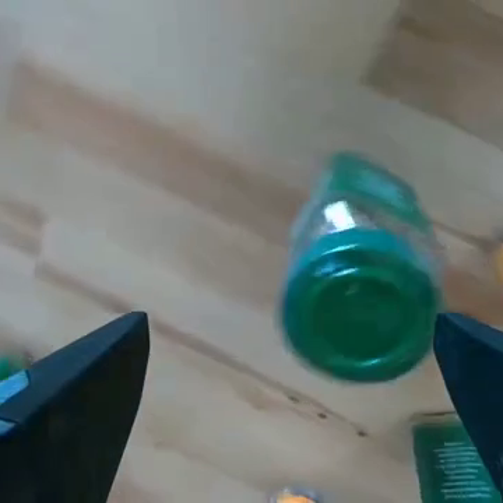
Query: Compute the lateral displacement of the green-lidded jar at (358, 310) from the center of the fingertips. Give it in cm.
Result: Just about 1.8 cm to the right.
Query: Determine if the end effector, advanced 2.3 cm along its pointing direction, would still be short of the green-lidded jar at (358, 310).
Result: no
